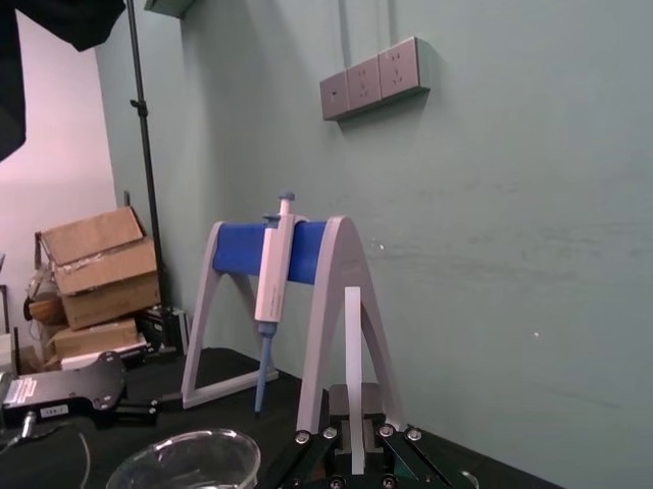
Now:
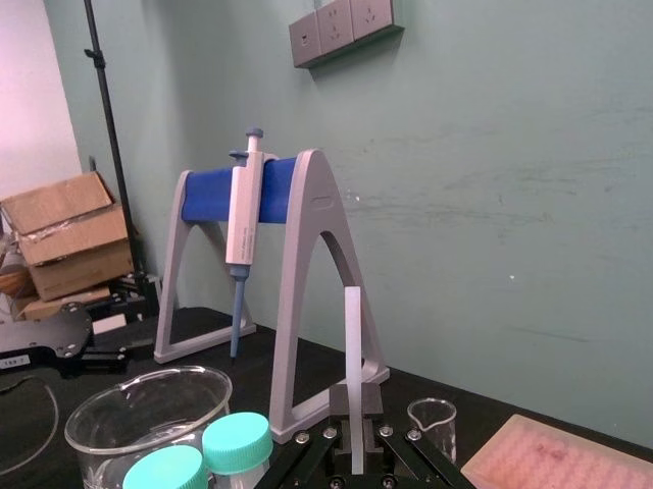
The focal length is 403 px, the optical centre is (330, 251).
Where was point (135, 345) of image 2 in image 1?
[165, 399]
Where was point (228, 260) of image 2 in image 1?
[257, 316]
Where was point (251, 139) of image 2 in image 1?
[283, 202]
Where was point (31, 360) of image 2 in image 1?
[69, 409]
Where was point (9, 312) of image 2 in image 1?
[39, 338]
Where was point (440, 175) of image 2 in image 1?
[463, 229]
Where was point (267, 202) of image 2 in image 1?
[297, 261]
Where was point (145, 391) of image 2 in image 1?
[177, 452]
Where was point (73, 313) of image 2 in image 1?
[110, 362]
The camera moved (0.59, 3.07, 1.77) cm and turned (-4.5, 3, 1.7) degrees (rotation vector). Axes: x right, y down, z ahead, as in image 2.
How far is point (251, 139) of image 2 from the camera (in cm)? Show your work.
Same point in image 1: (283, 202)
Lens distortion: small
Corrected for the turn = (283, 202) rotated by (4.5, -3, -1.7) degrees = (259, 171)
Shift in y = 171 - 139 = 32 px
Pixels from centre = 171 - 251 = -80 px
Depth = (focal length × move down - pixels from centre × move ahead) / shift = (403 × 3.07 - (-80) × 1.77) / 32 = (1237.21 - (-141.6)) / 32 = 1378.81 / 32 = 43.1 cm
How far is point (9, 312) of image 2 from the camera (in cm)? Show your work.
Same point in image 1: (39, 338)
Lens distortion: small
Corrected for the turn = (39, 338) rotated by (4.5, -3, -1.7) degrees = (13, 317)
Shift in y = 317 - 312 = 5 px, too small to triangulate
Depth ≈ 190.0 cm
